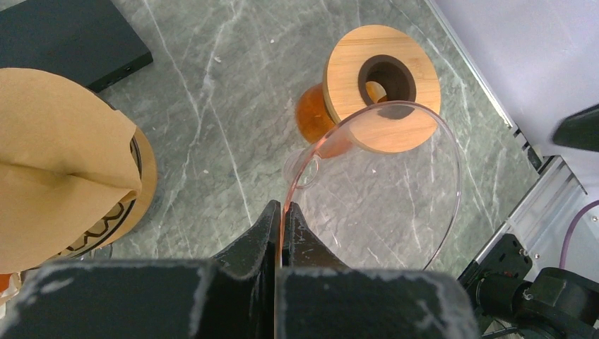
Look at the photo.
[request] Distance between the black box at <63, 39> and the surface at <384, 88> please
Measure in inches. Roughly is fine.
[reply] 13
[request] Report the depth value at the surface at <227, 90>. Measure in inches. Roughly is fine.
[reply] 15
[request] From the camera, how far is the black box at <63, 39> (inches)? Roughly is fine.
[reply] 12
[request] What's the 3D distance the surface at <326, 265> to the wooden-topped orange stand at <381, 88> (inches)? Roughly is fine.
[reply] 10
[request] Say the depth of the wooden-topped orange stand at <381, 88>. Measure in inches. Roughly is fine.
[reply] 12
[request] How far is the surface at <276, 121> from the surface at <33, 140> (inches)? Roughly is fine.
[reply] 10
